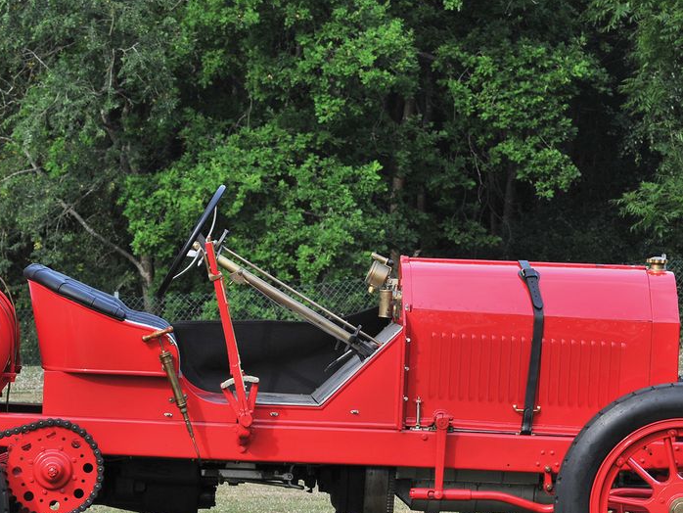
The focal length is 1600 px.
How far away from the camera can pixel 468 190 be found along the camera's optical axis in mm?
38494

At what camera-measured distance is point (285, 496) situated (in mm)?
12807

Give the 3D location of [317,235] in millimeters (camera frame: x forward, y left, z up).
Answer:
(30331, 455, 399)

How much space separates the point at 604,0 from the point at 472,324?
29.5m

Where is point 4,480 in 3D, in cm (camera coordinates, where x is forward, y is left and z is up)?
(683, 145, -96)

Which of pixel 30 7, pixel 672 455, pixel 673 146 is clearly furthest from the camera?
pixel 673 146

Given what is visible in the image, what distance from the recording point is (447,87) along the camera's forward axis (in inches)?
1394

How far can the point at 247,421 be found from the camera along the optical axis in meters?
7.04

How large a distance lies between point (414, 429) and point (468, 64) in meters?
27.5

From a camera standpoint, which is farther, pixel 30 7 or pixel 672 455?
pixel 30 7

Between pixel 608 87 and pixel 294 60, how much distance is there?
8.25 meters

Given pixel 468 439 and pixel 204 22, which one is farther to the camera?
pixel 204 22

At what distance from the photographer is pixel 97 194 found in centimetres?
3332

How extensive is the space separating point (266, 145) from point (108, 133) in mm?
3541

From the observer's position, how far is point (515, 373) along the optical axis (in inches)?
288

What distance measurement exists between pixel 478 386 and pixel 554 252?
32.2 m

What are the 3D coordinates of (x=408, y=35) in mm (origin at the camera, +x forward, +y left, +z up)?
(31359, -1305, 4309)

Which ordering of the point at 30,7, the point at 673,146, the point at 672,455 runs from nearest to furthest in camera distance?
the point at 672,455
the point at 30,7
the point at 673,146

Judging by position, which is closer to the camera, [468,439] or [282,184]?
[468,439]

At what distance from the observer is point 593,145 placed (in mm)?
40545

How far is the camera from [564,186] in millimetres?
34136

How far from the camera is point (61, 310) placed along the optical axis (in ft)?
23.3

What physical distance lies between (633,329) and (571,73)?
27111 mm
